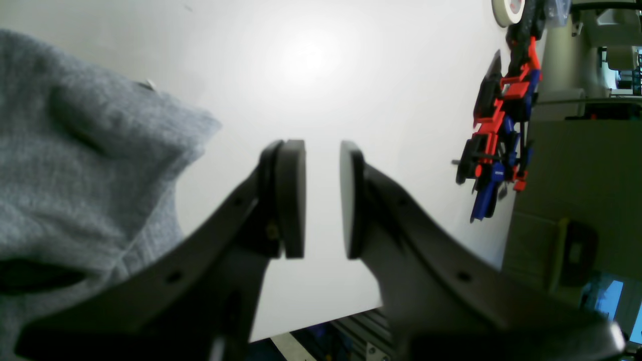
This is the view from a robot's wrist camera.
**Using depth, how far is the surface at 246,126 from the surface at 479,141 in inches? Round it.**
approximately 17in

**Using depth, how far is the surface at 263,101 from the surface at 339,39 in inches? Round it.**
approximately 5in

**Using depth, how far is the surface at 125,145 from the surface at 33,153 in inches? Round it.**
approximately 2in

